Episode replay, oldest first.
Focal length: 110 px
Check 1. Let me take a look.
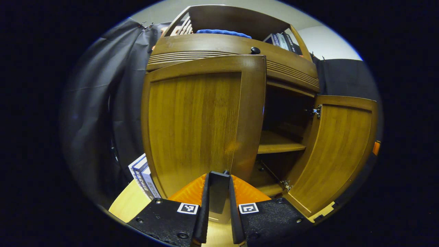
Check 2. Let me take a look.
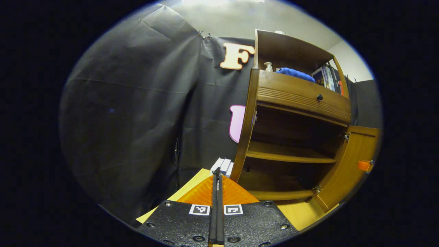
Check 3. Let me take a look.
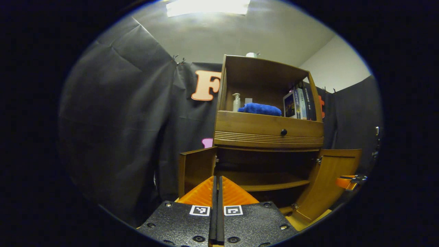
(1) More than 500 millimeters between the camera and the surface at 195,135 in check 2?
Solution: yes
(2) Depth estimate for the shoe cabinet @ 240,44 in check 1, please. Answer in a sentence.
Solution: The camera is separated from the shoe cabinet @ 240,44 in check 1 by 204 millimeters.
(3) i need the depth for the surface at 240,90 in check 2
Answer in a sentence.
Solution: Looking through the camera, the surface at 240,90 in check 2 is about 718 millimeters away.
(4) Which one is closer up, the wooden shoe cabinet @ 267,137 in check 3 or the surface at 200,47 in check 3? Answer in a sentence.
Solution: Between the surface at 200,47 in check 3 and the wooden shoe cabinet @ 267,137 in check 3, the nearer to the camera turns out to be the wooden shoe cabinet @ 267,137 in check 3.
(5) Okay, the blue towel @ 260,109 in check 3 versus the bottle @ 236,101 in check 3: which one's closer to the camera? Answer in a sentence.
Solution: Between the bottle @ 236,101 in check 3 and the blue towel @ 260,109 in check 3, the nearer to the camera turns out to be the blue towel.
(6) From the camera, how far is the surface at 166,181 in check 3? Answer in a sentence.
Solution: Relative to the camera, the surface at 166,181 in check 3 sits at a depth of 611 millimeters.
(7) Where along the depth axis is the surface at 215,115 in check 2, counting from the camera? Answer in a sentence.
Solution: The surface at 215,115 in check 2 is at a depth of 741 millimeters.
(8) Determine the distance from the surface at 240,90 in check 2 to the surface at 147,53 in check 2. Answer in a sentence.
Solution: Going straight from the surface at 240,90 in check 2 to the surface at 147,53 in check 2 covers 631 millimeters.
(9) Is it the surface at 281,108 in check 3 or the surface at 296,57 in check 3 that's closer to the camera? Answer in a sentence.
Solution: For the surface at 281,108 in check 3 versus the surface at 296,57 in check 3, closer to the camera is the surface at 281,108 in check 3.
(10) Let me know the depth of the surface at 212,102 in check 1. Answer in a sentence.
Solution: The range from the camera to the surface at 212,102 in check 1 is 164 millimeters.
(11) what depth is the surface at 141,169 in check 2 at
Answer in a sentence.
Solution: The surface at 141,169 in check 2 appears at a camera distance of 387 millimeters.
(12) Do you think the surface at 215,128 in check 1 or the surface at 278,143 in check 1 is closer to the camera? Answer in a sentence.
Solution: Of the surface at 215,128 in check 1 and the surface at 278,143 in check 1, the lower depth value goes to the surface at 215,128 in check 1.
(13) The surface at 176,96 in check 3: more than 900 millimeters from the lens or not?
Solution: no
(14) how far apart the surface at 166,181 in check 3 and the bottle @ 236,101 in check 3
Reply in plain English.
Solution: Straight-line distance, the surface at 166,181 in check 3 to the bottle @ 236,101 in check 3: 778 millimeters.
